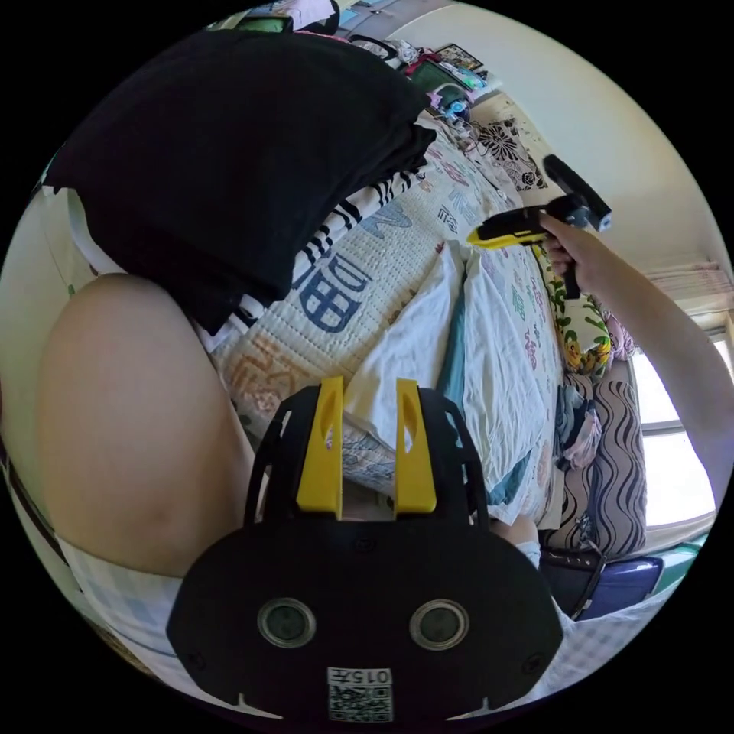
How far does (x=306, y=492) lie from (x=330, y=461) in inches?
0.57

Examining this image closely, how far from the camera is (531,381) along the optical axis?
0.47 m

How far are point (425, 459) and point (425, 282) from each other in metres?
0.26

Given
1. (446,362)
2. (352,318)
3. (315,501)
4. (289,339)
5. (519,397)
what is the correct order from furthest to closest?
1. (519,397)
2. (446,362)
3. (352,318)
4. (289,339)
5. (315,501)

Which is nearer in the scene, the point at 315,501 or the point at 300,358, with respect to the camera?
the point at 315,501

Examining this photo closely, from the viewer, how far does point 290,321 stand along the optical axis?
6.25 inches

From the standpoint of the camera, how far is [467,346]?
296 mm

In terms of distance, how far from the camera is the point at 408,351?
0.23m

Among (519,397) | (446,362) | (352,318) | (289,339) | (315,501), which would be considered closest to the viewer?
(315,501)

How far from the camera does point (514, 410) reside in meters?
0.38

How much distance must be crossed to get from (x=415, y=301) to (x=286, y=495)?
233 mm

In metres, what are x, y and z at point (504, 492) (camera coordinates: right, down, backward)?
(0.279, 0.245, -0.358)

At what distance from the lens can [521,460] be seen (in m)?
0.41

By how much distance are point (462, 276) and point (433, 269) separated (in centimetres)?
8.3

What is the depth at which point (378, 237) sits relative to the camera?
0.779ft

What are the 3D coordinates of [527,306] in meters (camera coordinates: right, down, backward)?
(0.534, -0.231, -0.593)

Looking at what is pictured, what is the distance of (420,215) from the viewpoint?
0.984 ft

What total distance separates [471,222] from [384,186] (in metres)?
0.37

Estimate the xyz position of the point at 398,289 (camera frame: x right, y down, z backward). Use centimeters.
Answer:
(3.3, -9.9, -23.9)

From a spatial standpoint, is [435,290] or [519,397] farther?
[519,397]

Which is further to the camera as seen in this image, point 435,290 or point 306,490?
point 435,290

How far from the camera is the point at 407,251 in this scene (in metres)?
0.26

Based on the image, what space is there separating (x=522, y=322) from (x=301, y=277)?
614 millimetres
